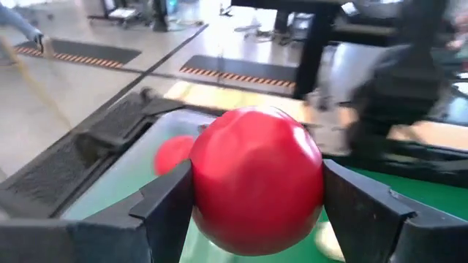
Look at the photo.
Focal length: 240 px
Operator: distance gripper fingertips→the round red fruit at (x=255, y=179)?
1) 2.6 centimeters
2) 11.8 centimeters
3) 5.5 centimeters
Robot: 1) 2.6 centimeters
